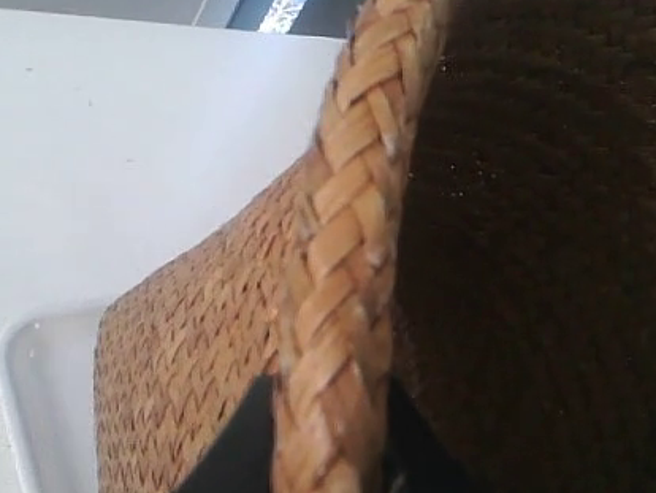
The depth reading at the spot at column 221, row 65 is 0.613 metres.
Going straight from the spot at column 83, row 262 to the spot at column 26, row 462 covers 0.120 metres.
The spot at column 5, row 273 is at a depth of 0.407 metres.
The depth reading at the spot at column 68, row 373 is 0.388 metres.
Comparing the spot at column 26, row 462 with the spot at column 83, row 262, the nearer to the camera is the spot at column 26, row 462.
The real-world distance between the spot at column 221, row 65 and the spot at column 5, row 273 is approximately 0.272 metres.
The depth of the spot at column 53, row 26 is 0.546 metres.
